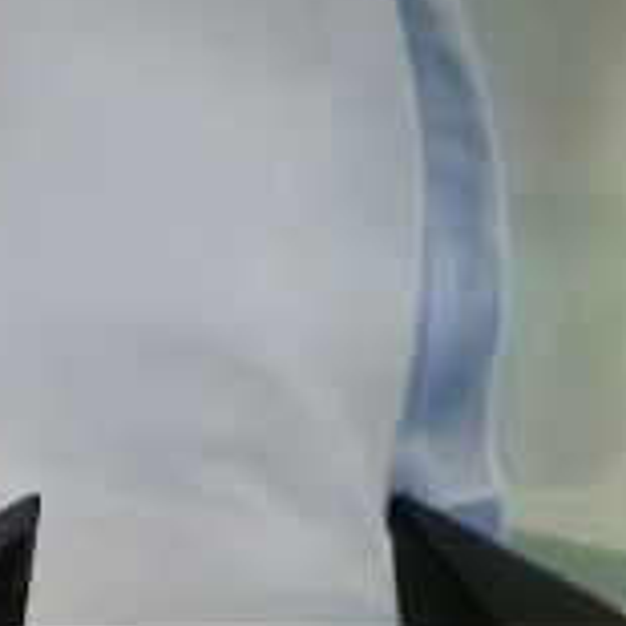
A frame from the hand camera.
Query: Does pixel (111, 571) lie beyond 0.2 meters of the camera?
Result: Yes.
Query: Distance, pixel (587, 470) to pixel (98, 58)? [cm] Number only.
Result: 13.6
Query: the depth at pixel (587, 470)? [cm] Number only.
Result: 20.4
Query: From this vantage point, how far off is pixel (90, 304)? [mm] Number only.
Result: 232
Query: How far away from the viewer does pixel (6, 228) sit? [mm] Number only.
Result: 229
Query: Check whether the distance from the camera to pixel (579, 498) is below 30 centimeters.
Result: Yes.
